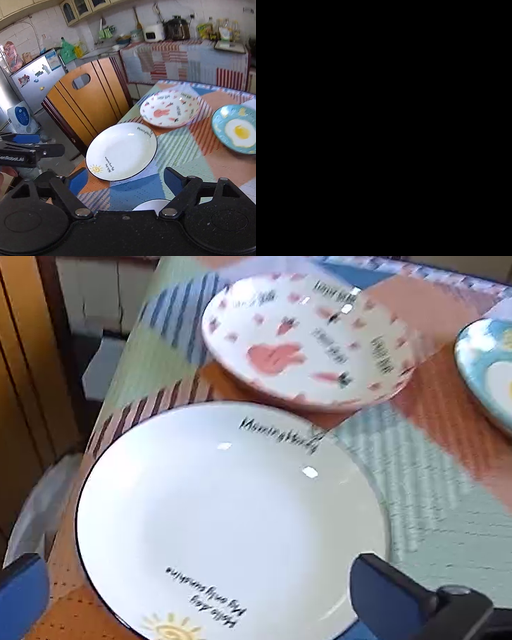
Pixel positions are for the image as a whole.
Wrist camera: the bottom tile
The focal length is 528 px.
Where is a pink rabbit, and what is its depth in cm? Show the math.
Position in the image: (271, 358)
Endpoints: (248, 360), (305, 359)
Size in the image = sqrt((305 - 248)^2 + (360 - 359)^2) = 57 px
Real size: about 5.3 cm
Distance = focal length * real size / size in the image = 528 * 5.3 / 57 = 49.1 cm
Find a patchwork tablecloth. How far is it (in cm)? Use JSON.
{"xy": [470, 495], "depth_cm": 38.5}
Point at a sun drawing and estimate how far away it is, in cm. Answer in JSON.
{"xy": [174, 634], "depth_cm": 28.7}
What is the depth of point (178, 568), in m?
0.33
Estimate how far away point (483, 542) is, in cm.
35.4
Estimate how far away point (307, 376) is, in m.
0.46
